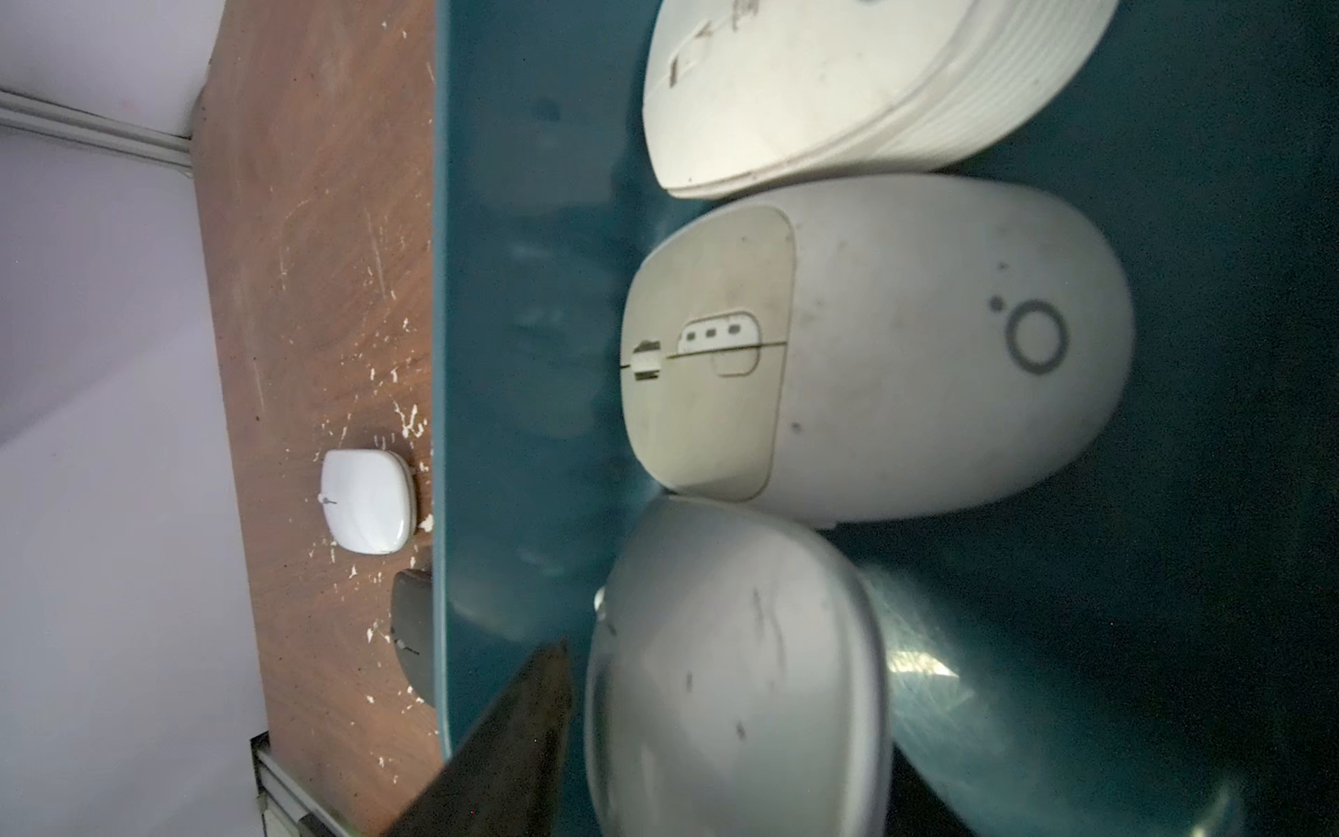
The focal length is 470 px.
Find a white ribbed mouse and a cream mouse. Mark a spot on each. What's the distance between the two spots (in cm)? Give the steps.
White ribbed mouse: pixel (834, 88), depth ~ 8.4 cm
Cream mouse: pixel (905, 347), depth ~ 7.4 cm
Offset in the image plane ~ 4.5 cm
Depth offset = 8.4 - 7.4 = 1.0 cm
Straight-line distance = sqrt(offset in the image plane**2 + depth offset**2) = sqrt(4.5**2 + 1.0**2) = 4.6 cm
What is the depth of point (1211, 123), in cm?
7.5
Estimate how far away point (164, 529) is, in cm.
53.9
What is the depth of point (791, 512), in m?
0.088
